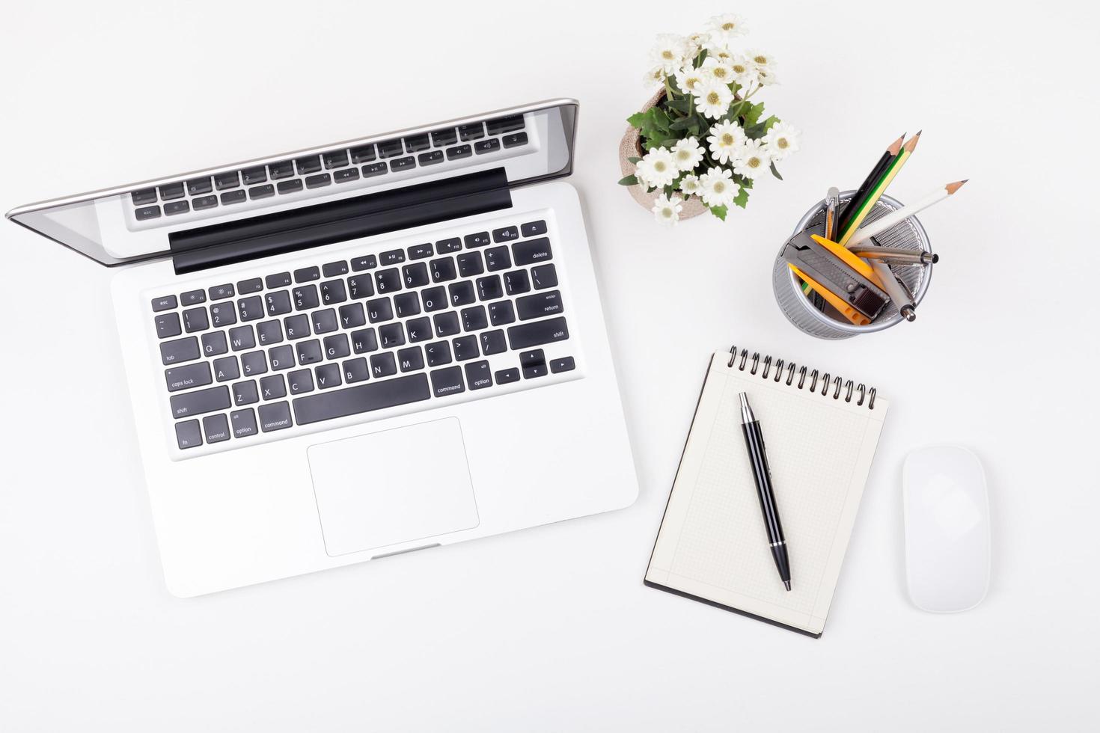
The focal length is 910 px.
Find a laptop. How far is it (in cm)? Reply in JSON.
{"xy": [358, 345], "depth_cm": 60.7}
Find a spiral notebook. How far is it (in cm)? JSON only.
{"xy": [802, 486], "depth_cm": 62.9}
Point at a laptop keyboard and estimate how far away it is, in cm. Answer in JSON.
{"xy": [362, 335], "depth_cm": 60.7}
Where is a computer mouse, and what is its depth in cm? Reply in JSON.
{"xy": [946, 529], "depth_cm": 62.5}
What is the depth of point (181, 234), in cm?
61.4
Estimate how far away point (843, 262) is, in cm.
52.9
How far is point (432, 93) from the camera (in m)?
0.646
